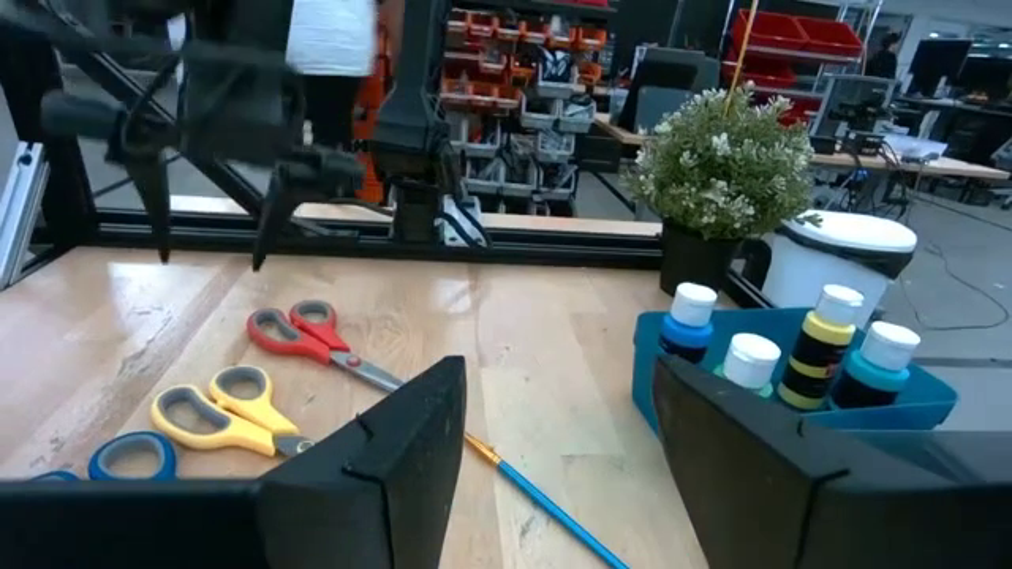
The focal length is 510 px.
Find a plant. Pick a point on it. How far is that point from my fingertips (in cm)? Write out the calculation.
Where the fingertips would meet: pixel (558, 376), depth ~ 10.9 cm
Plant: pixel (721, 180), depth ~ 47.1 cm
Ahead = object depth - fingertip depth = 47.1 - 10.9 = 36.2 cm
Right of the fingertips ~ 18.5 cm
Down from the fingertips ~ -11.8 cm
Total distance = sqrt(ahead**2 + right**2 + down**2) = sqrt(36.2**2 + 18.5**2 + (-11.8)**2) = 42.3 cm
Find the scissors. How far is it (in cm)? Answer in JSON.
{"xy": [250, 425], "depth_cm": 32.3}
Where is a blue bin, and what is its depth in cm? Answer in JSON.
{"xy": [919, 411], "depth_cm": 32.1}
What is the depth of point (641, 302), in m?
0.557
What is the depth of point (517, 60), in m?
2.045
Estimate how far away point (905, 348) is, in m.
0.318
